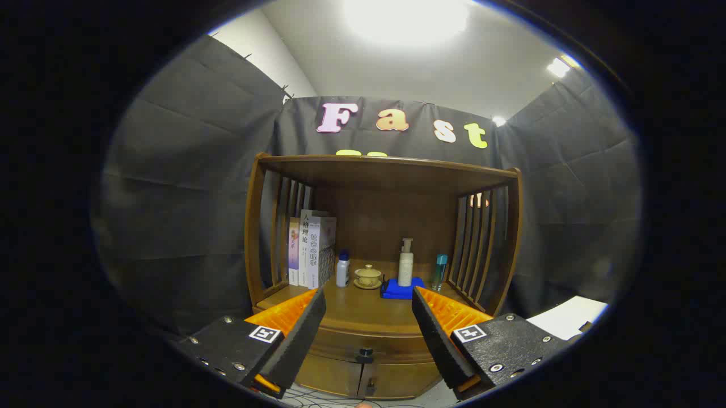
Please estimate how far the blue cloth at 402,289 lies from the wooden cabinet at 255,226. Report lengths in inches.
~17.4 in
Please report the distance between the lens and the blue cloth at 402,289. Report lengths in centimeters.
~50.5 cm
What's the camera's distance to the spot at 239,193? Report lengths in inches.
~33.2 in
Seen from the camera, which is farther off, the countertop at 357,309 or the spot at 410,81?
The spot at 410,81
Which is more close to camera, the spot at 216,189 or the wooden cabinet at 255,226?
The wooden cabinet at 255,226
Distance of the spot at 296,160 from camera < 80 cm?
Yep
